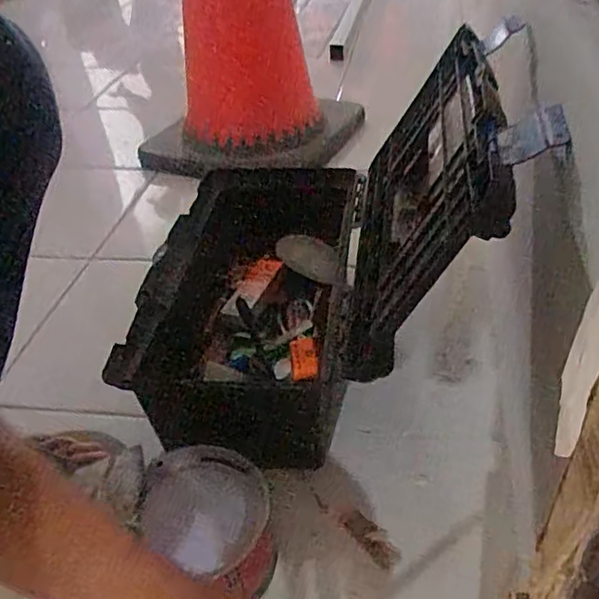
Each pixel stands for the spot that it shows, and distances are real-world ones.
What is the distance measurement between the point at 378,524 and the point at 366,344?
0.585 ft

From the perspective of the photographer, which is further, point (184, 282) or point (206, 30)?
point (206, 30)

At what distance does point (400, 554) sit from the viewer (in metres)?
0.510

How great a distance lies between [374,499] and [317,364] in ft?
0.501

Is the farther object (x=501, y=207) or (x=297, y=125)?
(x=297, y=125)

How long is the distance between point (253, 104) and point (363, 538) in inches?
34.58

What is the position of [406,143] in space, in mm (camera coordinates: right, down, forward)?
(113, -165, 631)

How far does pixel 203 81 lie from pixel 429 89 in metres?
0.660

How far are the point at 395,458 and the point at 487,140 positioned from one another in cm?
32.4

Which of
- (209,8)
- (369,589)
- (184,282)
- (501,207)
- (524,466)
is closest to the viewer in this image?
(501,207)

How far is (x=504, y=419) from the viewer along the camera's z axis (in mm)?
609

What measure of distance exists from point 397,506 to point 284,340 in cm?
21.9

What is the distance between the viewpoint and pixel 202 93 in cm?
118.1

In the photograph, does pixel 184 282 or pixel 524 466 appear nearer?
pixel 524 466

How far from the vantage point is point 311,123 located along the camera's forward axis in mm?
1106

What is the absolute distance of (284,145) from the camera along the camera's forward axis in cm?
111.5

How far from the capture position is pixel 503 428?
1.983 feet

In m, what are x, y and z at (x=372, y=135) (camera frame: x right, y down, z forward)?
(0.148, -0.328, 1.203)

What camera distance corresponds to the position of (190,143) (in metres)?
1.106

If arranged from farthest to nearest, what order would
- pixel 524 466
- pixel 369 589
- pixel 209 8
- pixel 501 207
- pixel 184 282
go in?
pixel 209 8 → pixel 184 282 → pixel 524 466 → pixel 369 589 → pixel 501 207

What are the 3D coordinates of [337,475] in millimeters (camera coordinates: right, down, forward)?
(38, 175, 581)

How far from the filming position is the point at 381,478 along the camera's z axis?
0.573 metres

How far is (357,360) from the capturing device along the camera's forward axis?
1.611 feet
